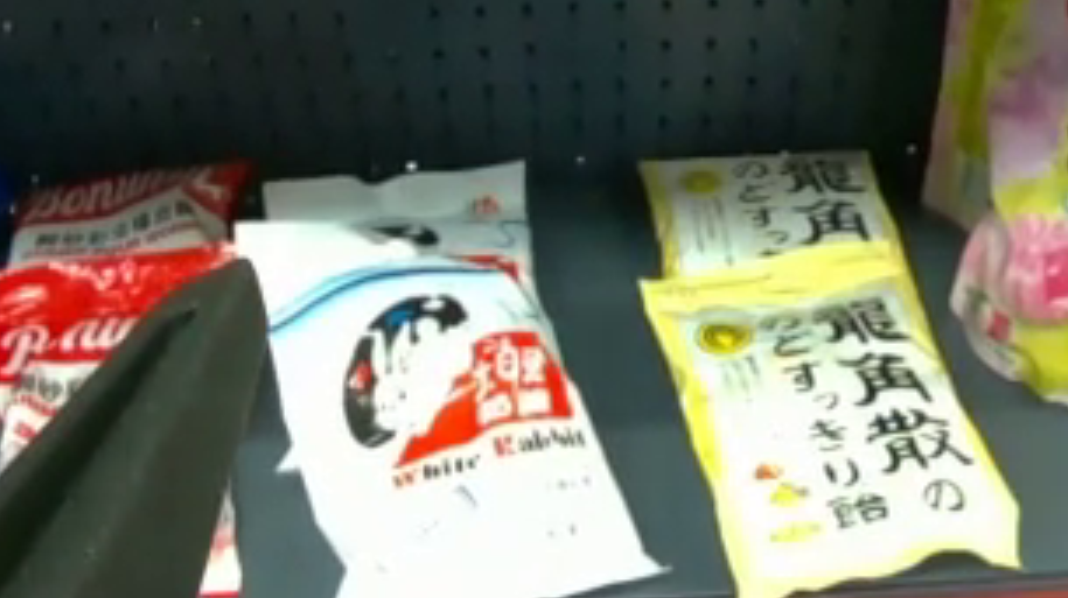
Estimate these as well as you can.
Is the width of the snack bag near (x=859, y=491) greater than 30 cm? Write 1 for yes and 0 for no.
0

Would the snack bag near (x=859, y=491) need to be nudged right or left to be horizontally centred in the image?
left

